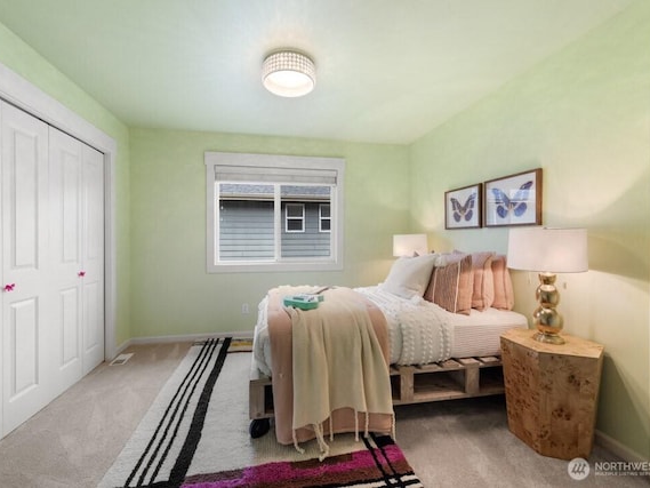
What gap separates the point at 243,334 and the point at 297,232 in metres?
1.46

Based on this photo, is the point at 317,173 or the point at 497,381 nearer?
the point at 497,381

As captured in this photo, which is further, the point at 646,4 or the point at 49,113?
the point at 49,113

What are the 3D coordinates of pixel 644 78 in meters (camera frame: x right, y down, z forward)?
(1.67, -0.87, 1.52)

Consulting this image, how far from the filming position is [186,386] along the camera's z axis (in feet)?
7.37

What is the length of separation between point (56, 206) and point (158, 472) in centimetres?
201

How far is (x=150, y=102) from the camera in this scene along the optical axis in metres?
2.54

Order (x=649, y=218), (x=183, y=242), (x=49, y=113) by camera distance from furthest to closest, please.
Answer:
(x=183, y=242)
(x=49, y=113)
(x=649, y=218)

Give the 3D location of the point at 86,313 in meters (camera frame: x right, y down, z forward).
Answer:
(-2.17, 0.63, 2.43)

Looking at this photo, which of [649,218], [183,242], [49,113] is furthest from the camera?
[183,242]

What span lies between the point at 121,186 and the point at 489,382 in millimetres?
3865

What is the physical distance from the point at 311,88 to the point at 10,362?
2697 mm

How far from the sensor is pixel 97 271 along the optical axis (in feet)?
8.58

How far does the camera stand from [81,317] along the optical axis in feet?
7.75

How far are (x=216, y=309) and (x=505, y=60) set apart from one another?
11.8ft

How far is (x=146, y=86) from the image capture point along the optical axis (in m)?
2.28

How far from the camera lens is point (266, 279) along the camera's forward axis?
3482mm

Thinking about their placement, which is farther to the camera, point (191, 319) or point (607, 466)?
point (191, 319)

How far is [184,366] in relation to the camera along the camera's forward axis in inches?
102

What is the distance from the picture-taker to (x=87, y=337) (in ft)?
8.00

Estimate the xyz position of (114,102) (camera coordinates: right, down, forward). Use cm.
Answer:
(-198, -134, 254)

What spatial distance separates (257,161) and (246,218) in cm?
74

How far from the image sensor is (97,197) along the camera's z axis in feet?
8.51
